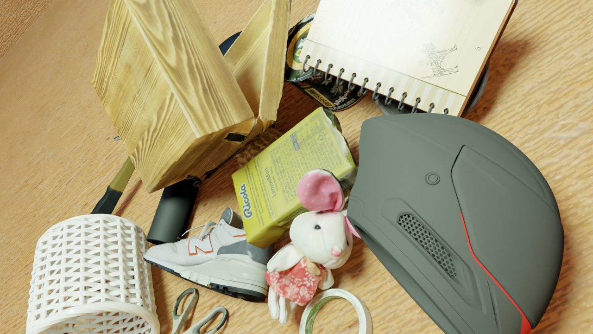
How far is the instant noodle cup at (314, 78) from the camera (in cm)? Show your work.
Edge pixels: (290, 28), (341, 110)
Physical size ≈ 15.3 cm
Apparent size = √((341 − 290)² + (110 − 28)²) = 97 px
Focal length ≈ 430 px
Depth = focal length × physical size ÷ apparent size = 430 × 15.3 ÷ 97 = 67.8 cm
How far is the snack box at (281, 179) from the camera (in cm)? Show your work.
Edge pixels: (241, 220), (346, 142)
Physical size ≈ 17.7 cm
Apparent size = √((346 − 241)² + (220 − 142)²) = 131 px
Depth = focal length × physical size ÷ apparent size = 430 × 17.7 ÷ 131 = 58.1 cm
